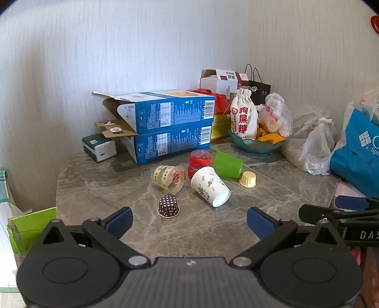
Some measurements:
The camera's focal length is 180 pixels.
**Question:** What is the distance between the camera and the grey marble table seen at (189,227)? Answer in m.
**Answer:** Approximately 0.341 metres

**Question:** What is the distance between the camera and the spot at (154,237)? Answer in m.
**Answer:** Approximately 0.315 metres

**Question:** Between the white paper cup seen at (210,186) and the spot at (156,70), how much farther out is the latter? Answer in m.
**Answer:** Approximately 0.299 metres

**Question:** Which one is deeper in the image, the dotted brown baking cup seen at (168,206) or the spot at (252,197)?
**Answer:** The spot at (252,197)

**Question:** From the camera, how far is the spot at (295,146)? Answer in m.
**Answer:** Approximately 0.575 metres

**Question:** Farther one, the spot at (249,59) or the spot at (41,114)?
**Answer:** The spot at (249,59)

